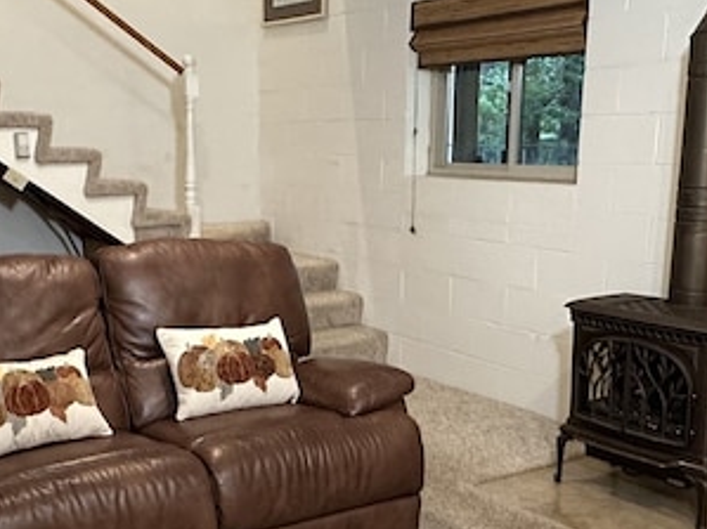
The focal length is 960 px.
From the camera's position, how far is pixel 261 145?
19.9 feet

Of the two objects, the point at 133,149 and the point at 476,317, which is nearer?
the point at 476,317

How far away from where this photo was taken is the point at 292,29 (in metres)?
5.74

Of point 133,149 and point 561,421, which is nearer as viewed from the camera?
point 561,421

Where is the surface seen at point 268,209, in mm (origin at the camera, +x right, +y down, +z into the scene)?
(-540, -342, 6063)

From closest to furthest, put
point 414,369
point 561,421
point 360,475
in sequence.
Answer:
point 360,475 < point 561,421 < point 414,369

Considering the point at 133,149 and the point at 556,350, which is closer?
the point at 556,350

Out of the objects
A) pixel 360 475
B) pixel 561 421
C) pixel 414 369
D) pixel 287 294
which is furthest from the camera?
pixel 414 369

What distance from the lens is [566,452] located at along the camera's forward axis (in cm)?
399

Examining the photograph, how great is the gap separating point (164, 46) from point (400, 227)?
1.90 metres

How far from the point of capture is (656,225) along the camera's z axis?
3.88 metres

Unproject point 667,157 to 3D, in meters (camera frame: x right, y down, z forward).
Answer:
(1.19, -0.40, 3.83)

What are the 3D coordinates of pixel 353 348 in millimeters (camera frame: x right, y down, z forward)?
(-4, 441, 5007)

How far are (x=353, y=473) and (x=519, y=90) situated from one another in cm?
240

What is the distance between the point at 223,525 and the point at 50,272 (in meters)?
0.99

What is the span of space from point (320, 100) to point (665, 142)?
7.42 ft

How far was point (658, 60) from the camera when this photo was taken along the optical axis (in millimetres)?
3840

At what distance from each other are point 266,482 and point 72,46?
12.1ft

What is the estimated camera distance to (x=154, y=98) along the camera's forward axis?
580cm

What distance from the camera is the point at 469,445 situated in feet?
13.3

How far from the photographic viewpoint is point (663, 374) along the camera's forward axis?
3.28 metres

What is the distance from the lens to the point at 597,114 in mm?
4084

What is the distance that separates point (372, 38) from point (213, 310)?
2.45 metres
